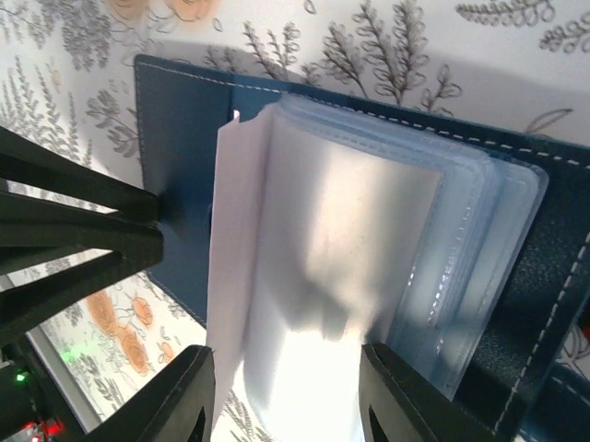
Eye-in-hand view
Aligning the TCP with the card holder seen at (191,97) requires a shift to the left.
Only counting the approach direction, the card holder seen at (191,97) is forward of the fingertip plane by 3.0 in.
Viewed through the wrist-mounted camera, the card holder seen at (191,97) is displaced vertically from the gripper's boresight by 2.0 in up.
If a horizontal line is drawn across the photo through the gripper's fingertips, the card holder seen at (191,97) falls above it.
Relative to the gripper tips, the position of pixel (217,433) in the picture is lower.
